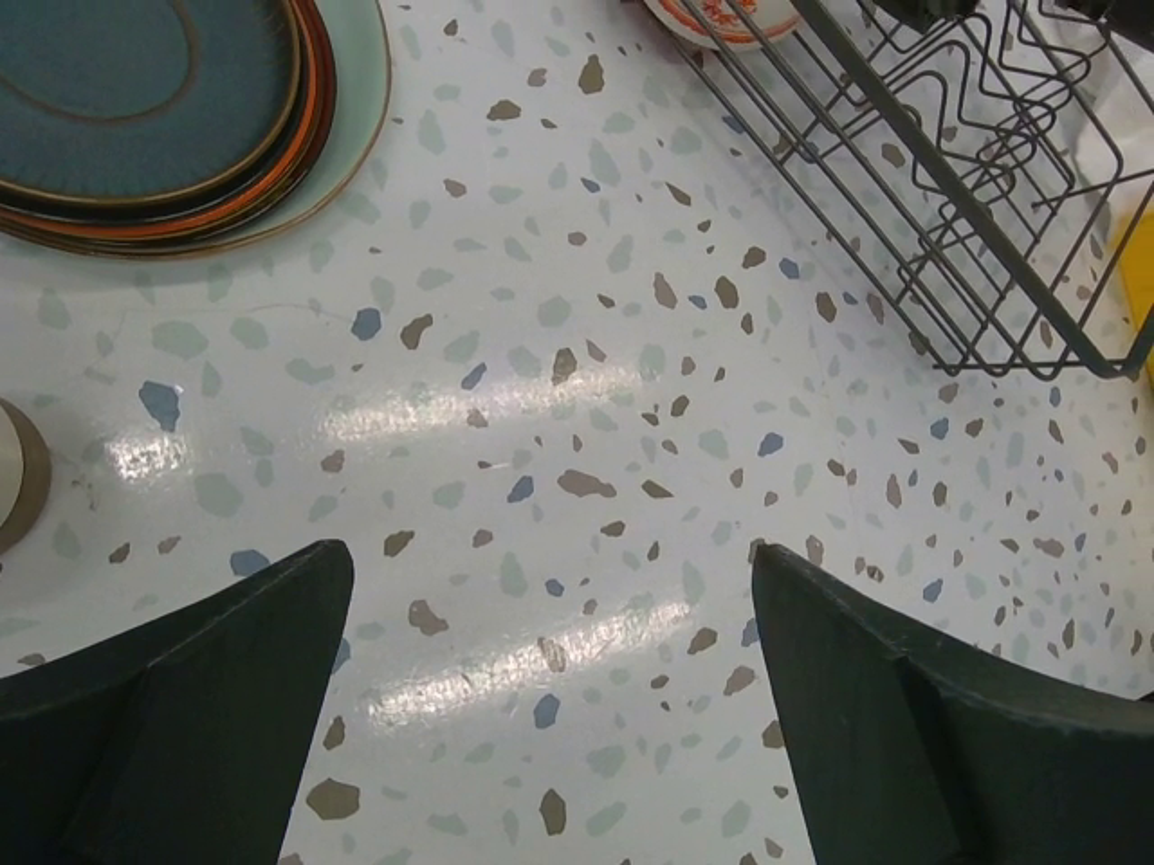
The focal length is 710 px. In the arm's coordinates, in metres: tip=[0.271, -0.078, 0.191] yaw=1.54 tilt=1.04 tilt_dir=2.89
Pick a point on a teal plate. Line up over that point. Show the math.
Teal plate: at (137, 103)
Where the gripper would land: (417, 552)
Offset right in the image ≈ -0.114 m
Offset up in the image ≈ 0.158 m
Image right, in the arm's axes = (cos(yaw), sin(yaw)) = (cos(1.54), sin(1.54)) = (0.031, 1.000)
Image up, in the arm's axes = (-sin(yaw), cos(yaw)) = (-1.000, 0.031)
Move = offset right * image right + offset up * image up = -0.114 * (0.031, 1.000) + 0.158 * (-1.000, 0.031) = (-0.162, -0.109) m
New position = tip + move = (0.271, -0.078) + (-0.162, -0.109) = (0.109, -0.187) m
Length of the move = sqrt((-0.162)^2 + (-0.109)^2) = 0.195 m
Lined up before moving (within 0.02 m)? 0.195 >= 0.02, so no
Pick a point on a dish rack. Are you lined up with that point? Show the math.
Dish rack: at (924, 143)
Where the gripper would land: (417, 552)
Offset right in the image ≈ 0.193 m
Offset up in the image ≈ 0.178 m
Image right, in the arm's axes = (cos(yaw), sin(yaw)) = (cos(1.54), sin(1.54)) = (0.031, 1.000)
Image up, in the arm's axes = (-sin(yaw), cos(yaw)) = (-1.000, 0.031)
Move = offset right * image right + offset up * image up = 0.193 * (0.031, 1.000) + 0.178 * (-1.000, 0.031) = (-0.172, 0.199) m
New position = tip + move = (0.271, -0.078) + (-0.172, 0.199) = (0.099, 0.121) m
Length of the move = sqrt((-0.172)^2 + 0.199^2) = 0.263 m
Lined up (within 0.02 m)? 0.263 >= 0.02, so no
